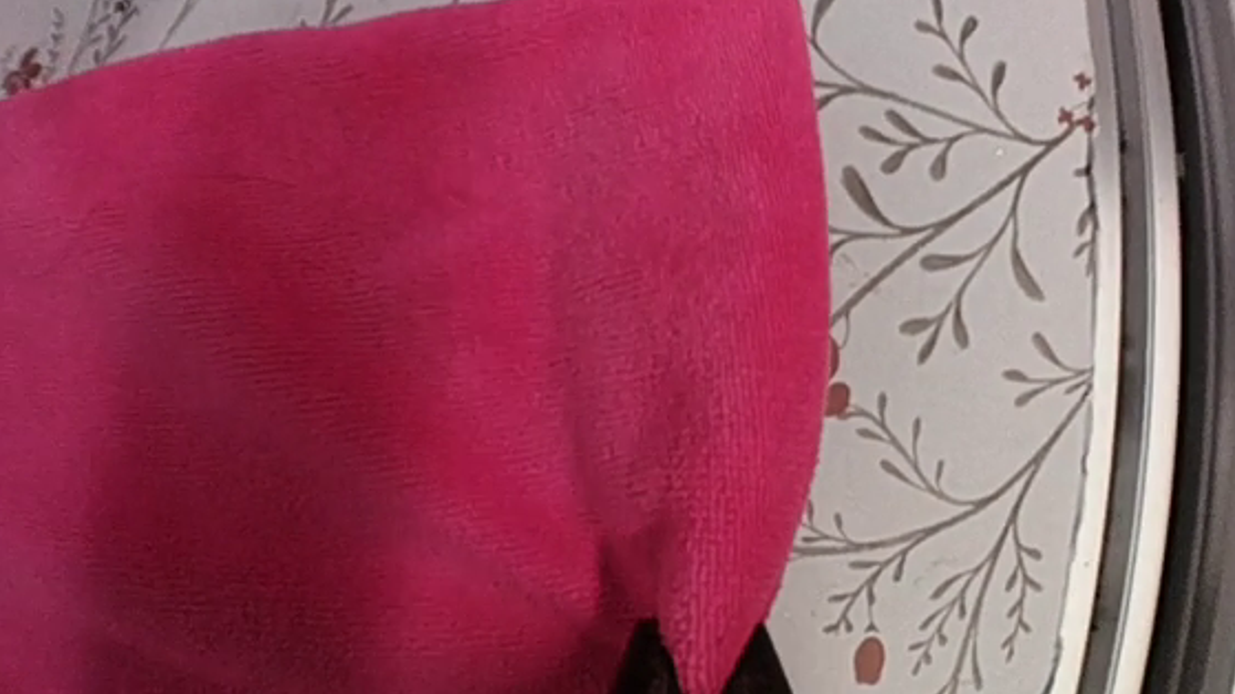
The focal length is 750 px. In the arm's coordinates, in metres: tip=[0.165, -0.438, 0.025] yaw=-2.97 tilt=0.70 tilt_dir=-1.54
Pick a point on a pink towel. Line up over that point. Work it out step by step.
Pink towel: at (412, 328)
Spot straight below the gripper: (700, 649)
Offset right in the image ~ -0.043 m
Offset up in the image ~ 0.045 m
Image right, in the arm's axes = (cos(yaw), sin(yaw)) = (cos(-2.97), sin(-2.97)) = (-0.985, -0.171)
Image up, in the arm's axes = (-sin(yaw), cos(yaw)) = (0.171, -0.985)
Move = offset right * image right + offset up * image up = -0.043 * (-0.985, -0.171) + 0.045 * (0.171, -0.985) = (0.050, -0.037) m
Goal = tip + move = (0.165, -0.438) + (0.050, -0.037) = (0.215, -0.475) m
Distance to move = sqrt(0.050**2 + (-0.037)**2) = 0.062 m
Lined up before the move (within 0.02 m)? 0.062 >= 0.02, so no
